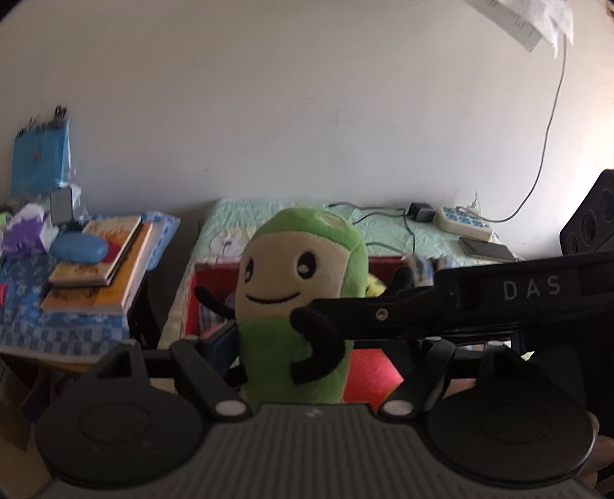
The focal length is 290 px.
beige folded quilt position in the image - no beige folded quilt in view
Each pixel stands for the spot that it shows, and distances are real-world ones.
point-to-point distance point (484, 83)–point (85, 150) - 1053 mm
